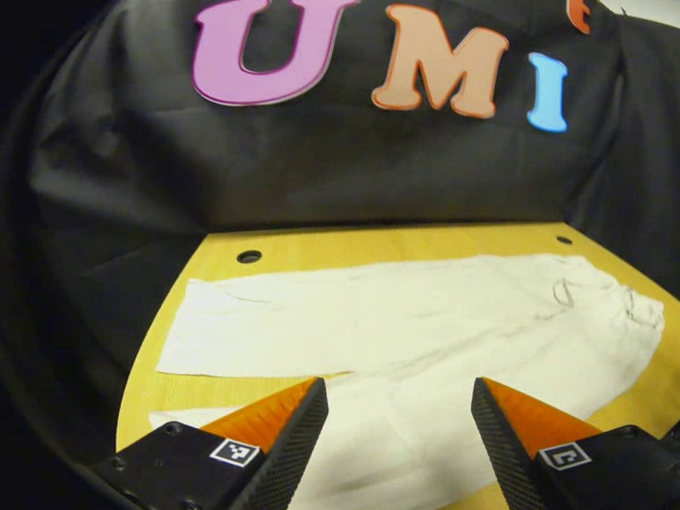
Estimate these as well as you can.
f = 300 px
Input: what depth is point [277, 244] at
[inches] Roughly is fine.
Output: 23 in.
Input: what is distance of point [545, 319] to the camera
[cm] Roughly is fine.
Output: 36 cm.
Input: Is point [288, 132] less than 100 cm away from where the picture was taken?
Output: Yep.
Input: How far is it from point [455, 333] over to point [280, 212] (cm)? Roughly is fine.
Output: 43 cm.
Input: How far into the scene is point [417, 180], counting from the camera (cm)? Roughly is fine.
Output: 57 cm.
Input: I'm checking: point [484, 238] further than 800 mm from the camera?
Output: Nope.
